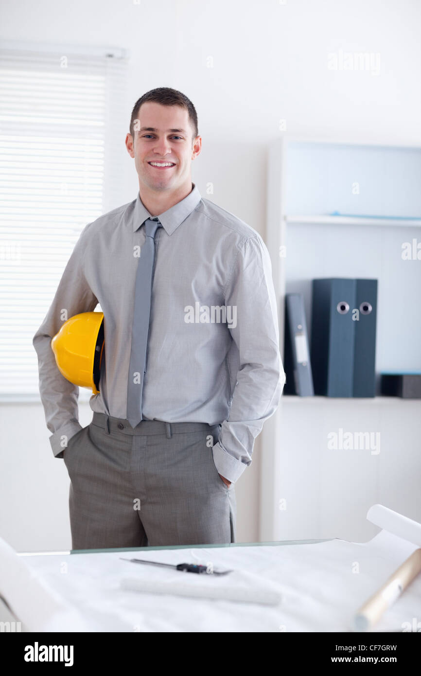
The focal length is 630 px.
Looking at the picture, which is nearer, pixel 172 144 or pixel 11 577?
pixel 11 577

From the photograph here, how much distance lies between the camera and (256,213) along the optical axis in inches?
112

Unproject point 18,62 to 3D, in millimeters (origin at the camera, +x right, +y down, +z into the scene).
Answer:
(-811, -1165, 2678)

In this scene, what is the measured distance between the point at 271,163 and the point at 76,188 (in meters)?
0.85

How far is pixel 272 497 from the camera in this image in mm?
2645

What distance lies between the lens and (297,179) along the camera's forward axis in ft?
9.24

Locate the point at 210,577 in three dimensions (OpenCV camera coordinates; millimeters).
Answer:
(0, 388, 1025)

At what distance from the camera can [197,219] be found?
5.94 ft

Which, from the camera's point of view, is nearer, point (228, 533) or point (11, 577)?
point (11, 577)

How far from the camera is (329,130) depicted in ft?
9.41

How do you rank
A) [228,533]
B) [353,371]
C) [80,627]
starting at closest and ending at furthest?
[80,627]
[228,533]
[353,371]

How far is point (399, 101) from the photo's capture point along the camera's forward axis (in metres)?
2.91

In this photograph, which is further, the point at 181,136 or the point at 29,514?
the point at 29,514

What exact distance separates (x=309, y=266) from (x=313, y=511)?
3.57ft

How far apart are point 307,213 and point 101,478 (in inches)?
64.0

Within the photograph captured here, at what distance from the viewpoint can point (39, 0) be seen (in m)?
2.66

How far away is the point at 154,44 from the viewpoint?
2.72m

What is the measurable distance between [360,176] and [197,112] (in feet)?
2.58

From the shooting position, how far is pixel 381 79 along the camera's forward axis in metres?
2.90

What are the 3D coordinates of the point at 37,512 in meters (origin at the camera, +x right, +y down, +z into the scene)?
(-0.76, 0.76, 2.77)

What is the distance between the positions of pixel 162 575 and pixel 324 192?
2.17 metres

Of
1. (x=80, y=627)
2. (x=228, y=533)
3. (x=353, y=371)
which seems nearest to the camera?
(x=80, y=627)

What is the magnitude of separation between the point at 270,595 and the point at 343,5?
2.72 meters
